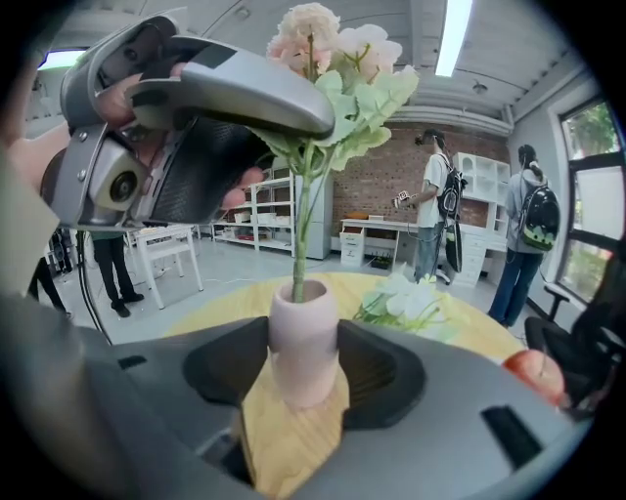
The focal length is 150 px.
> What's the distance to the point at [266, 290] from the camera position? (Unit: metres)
Maybe 0.34 m.
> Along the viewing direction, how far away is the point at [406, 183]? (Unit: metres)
That's 2.05 m.
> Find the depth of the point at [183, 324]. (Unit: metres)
Somewhere near 0.21 m.
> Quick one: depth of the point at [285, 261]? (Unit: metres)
2.53 m or so.
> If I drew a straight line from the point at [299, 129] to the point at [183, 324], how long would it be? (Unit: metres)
My estimate is 0.33 m.
